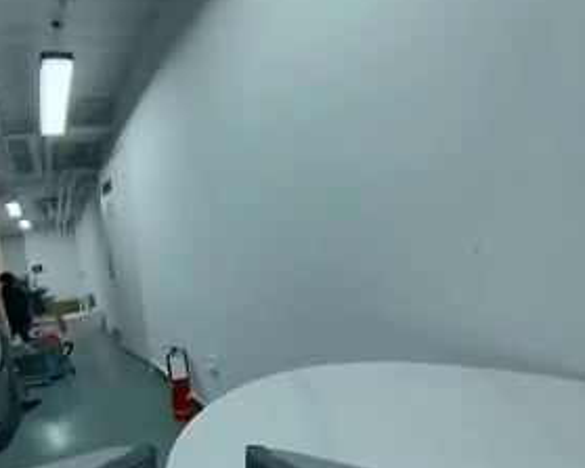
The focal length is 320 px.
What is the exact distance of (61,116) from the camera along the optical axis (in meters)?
2.080

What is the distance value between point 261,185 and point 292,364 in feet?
2.146

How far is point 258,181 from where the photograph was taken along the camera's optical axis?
1.177m

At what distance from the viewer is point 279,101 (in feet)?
3.486

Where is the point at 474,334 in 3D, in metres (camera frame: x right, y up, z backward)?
(0.397, -0.196, -0.646)

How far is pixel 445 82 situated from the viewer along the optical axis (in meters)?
0.674

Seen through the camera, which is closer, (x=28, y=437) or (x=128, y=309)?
(x=28, y=437)

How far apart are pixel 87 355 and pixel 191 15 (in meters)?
3.342

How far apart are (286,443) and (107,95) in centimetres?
320.2

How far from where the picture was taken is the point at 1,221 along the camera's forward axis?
10.487ft

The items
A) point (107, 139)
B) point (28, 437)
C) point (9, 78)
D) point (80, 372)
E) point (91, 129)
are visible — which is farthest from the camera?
point (107, 139)

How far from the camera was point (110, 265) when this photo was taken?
3212 millimetres

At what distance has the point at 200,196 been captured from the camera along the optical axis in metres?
1.527

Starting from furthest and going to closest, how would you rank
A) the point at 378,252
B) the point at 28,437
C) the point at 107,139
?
the point at 107,139 → the point at 28,437 → the point at 378,252

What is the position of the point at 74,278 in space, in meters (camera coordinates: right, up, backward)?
(-3.085, -0.553, -3.794)

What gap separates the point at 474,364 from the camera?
2.090ft

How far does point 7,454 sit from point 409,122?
2.424 meters

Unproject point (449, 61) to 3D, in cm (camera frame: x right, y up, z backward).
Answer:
(34.6, 36.8, -66.0)

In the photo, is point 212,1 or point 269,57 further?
point 212,1

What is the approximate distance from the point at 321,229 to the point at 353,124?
0.304 meters

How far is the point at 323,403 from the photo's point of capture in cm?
49.8

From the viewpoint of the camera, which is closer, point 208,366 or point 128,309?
point 208,366

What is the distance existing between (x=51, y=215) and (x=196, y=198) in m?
3.535
